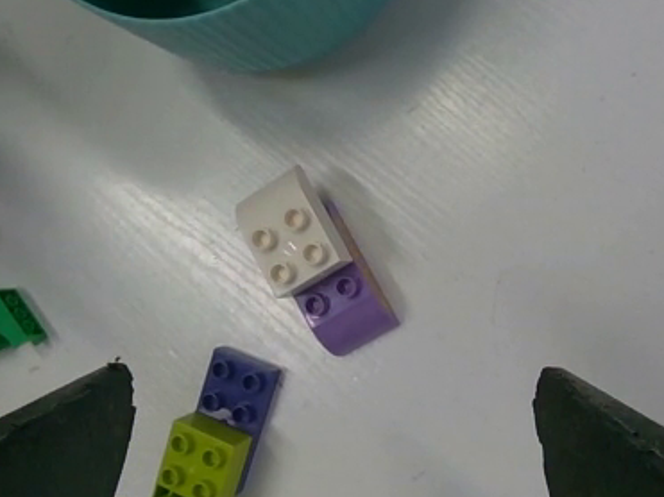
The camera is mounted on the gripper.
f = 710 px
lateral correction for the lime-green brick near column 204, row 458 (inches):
left by 2.4
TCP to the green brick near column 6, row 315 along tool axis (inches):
5.3
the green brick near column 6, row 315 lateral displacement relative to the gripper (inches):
left by 6.8
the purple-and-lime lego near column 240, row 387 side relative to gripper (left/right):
left
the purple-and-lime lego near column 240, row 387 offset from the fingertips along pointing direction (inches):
3.7
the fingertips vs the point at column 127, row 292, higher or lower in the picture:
lower
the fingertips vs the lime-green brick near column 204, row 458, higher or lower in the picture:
higher
